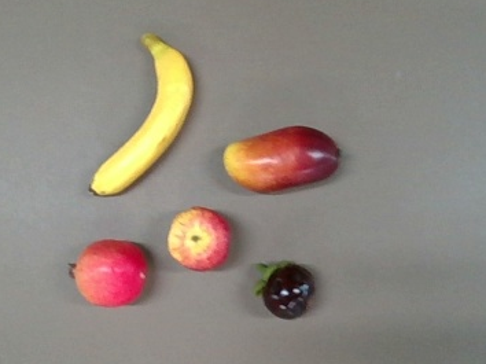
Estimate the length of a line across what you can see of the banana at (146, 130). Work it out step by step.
Actual size ≈ 16.7 cm
Edge pixels: (125, 190), (175, 48)
Apparent size = √((175 − 125)² + (190 − 48)²) = 151 px
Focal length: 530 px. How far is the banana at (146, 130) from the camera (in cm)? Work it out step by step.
Distance from the camera = focal length × actual size / apparent size = 530 × 16.7 / 151 = 58.6 cm
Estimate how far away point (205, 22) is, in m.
0.603
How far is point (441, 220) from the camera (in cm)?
59.1
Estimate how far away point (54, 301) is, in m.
0.652
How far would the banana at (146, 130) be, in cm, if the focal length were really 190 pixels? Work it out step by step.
Distance from the camera = focal length × actual size / apparent size = 190 × 16.7 / 151 = 21.0 cm
